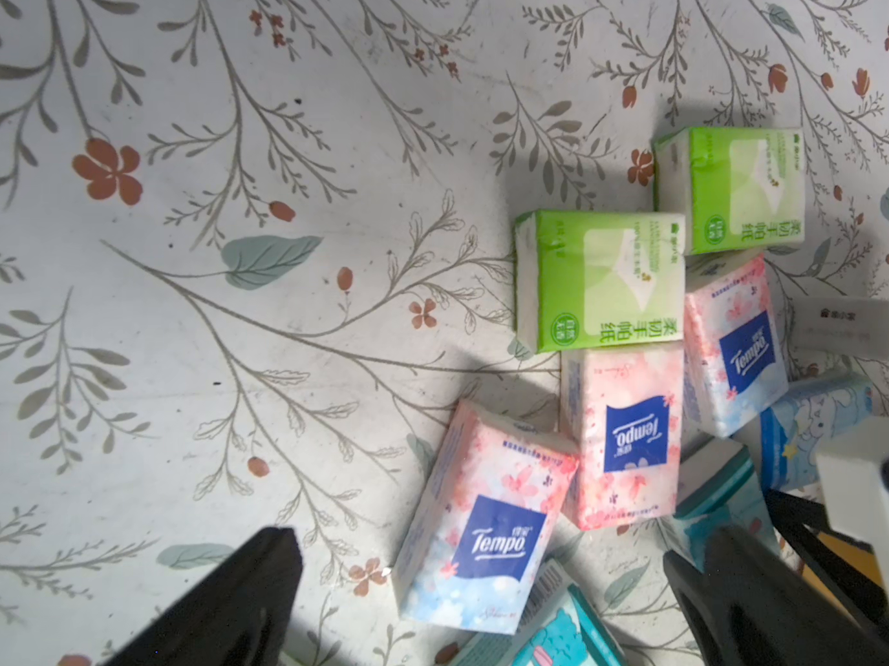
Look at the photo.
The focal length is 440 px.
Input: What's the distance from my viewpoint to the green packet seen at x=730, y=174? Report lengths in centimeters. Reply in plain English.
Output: The range from the camera to the green packet seen at x=730, y=174 is 19.5 cm.
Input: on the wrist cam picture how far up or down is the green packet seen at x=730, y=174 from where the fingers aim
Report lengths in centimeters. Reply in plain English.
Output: In the tool frame, the up-or-down offset from the tool line to the green packet seen at x=730, y=174 is 4.8 cm up.
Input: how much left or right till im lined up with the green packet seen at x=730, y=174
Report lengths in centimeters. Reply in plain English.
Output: The TCP must translate sideways to align with the green packet seen at x=730, y=174, by 10.6 cm to the right.
